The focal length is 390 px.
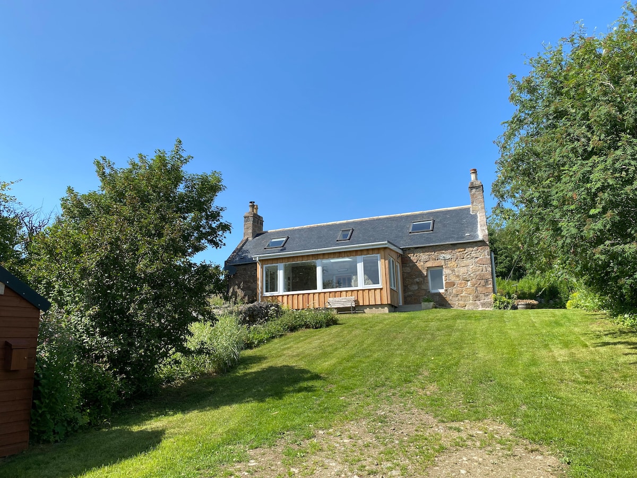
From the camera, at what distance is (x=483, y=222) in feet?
61.4

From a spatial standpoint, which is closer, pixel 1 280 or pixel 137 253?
pixel 1 280

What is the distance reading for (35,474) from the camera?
14.1 feet

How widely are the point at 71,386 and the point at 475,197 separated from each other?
60.6 feet

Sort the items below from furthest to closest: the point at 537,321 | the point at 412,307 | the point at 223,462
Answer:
the point at 412,307 → the point at 537,321 → the point at 223,462

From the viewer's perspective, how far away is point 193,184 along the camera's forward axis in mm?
10312

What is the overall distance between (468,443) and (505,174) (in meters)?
8.07

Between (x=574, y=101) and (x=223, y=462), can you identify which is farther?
(x=574, y=101)

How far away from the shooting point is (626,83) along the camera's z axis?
22.1 ft

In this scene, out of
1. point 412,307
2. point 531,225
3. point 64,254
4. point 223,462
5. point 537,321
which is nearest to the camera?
point 223,462

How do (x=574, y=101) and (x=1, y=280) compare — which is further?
(x=574, y=101)

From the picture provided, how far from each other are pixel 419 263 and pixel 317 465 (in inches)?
620

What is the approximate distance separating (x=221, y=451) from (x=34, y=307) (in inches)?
130

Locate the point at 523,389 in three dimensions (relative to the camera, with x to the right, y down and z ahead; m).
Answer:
(3.35, 2.45, 6.43)

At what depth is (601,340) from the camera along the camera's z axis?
29.6 ft

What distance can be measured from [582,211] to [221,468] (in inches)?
269

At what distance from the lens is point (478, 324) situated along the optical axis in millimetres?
12422

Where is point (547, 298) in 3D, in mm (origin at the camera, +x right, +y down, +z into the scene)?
(12735, 3298, 21953)

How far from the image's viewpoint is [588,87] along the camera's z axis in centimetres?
711

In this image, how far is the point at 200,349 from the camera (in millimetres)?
8461

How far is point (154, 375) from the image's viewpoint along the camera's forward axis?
762cm

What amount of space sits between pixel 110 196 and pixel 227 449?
25.5ft

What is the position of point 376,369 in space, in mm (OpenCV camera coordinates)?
(1196, 2717, 8180)
